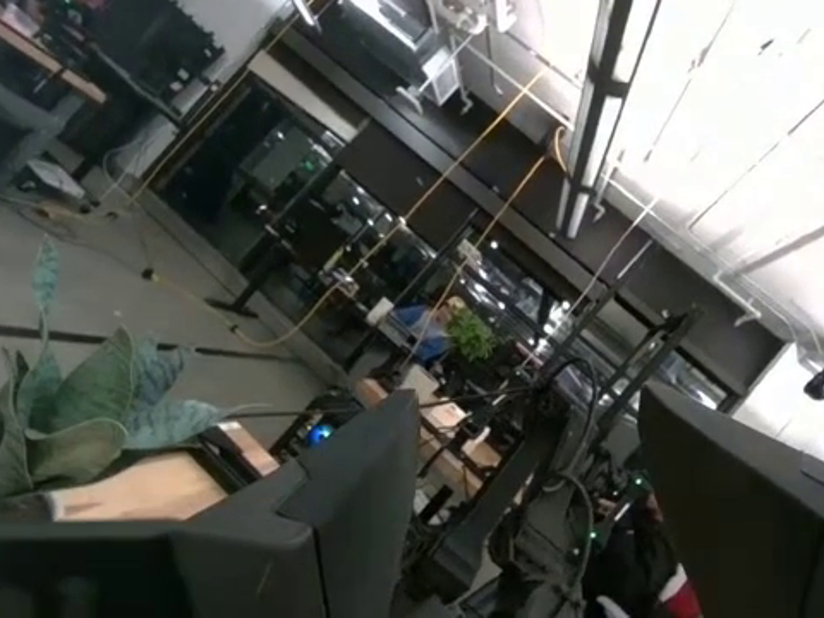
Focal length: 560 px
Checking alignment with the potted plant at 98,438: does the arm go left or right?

left

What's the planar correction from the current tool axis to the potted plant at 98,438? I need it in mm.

left by 249 mm / down by 136 mm

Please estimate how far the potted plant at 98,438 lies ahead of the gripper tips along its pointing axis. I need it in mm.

202 mm

